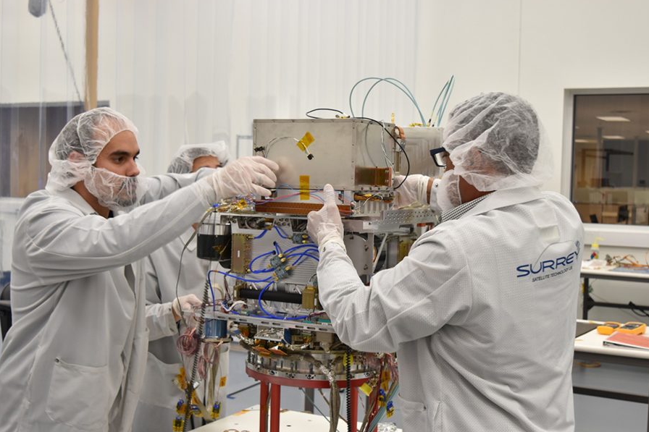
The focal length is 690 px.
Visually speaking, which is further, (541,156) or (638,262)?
(638,262)

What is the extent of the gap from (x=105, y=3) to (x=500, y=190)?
226cm

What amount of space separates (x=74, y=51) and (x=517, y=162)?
83.2 inches

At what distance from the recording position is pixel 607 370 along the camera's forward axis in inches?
214

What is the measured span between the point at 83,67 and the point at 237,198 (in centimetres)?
150

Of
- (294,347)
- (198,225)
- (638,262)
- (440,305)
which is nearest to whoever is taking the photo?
(440,305)

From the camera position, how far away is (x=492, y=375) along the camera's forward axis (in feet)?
4.60

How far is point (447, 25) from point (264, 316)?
5376mm

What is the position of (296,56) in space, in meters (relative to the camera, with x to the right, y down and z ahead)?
(-0.17, -0.99, 4.32)

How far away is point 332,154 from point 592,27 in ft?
16.8

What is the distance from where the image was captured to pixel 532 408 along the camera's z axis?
4.65ft

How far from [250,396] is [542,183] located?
3545mm

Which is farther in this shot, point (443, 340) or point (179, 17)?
point (179, 17)

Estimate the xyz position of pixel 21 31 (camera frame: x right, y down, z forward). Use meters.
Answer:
(-1.20, -0.73, 2.73)

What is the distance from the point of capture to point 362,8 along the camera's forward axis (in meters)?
4.70

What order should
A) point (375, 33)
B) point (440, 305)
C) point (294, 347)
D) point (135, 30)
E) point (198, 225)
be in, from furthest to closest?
point (375, 33), point (135, 30), point (198, 225), point (294, 347), point (440, 305)

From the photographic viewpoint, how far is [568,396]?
1524mm

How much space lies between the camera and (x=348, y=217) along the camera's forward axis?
1699 mm

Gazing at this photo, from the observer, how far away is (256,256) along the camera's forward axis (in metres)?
1.77

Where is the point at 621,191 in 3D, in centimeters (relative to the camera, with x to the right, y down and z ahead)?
(268, -22, 631)

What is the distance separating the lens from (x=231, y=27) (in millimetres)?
3674

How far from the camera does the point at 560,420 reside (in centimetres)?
148

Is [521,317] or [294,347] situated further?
[294,347]
